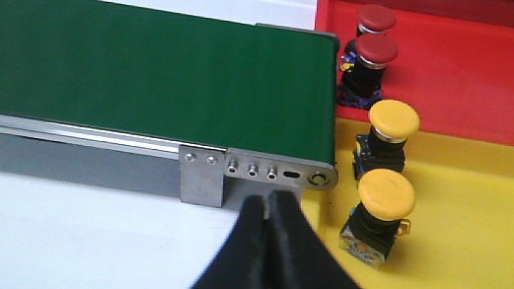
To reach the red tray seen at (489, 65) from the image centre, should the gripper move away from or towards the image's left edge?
Away from
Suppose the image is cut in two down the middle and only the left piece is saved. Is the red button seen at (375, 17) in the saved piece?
No
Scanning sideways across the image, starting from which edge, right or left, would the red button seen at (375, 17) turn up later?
Left
